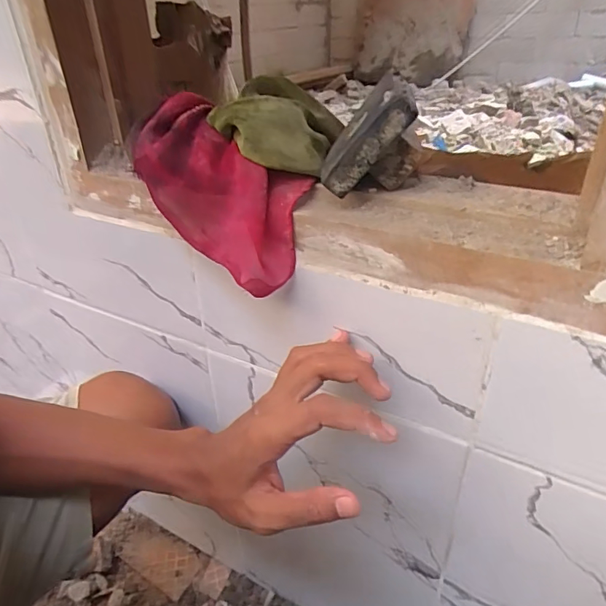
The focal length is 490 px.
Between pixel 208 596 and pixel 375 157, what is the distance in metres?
0.650

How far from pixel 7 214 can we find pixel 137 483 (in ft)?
1.254

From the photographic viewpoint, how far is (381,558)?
49.3 cm

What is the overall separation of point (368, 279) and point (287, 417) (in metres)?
0.110

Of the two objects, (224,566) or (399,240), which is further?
(224,566)

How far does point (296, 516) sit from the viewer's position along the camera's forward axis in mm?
315

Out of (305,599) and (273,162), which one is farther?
(305,599)

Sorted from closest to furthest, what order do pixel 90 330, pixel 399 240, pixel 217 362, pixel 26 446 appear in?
pixel 399 240 → pixel 26 446 → pixel 217 362 → pixel 90 330

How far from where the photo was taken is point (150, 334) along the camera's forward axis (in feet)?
1.703

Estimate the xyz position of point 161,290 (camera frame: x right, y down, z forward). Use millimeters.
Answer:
(-139, -12, 477)

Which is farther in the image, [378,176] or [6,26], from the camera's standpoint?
[6,26]

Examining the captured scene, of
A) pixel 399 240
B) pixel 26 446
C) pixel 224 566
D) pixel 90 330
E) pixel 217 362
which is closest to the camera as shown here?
pixel 399 240

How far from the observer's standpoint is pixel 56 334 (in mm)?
643

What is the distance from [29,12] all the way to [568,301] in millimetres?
464

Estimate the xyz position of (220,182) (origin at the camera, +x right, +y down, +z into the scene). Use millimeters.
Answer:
(-64, -93, 379)

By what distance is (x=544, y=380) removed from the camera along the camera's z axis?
0.305 meters

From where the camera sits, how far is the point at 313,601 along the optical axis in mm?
618

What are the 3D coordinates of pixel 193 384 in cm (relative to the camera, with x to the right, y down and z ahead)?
(-11.8, 8.8, 52.4)

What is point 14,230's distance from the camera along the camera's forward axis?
0.582m

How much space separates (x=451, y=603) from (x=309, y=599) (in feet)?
0.721

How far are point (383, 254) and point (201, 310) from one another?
20.2cm

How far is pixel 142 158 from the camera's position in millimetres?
397

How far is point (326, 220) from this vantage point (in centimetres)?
34.3
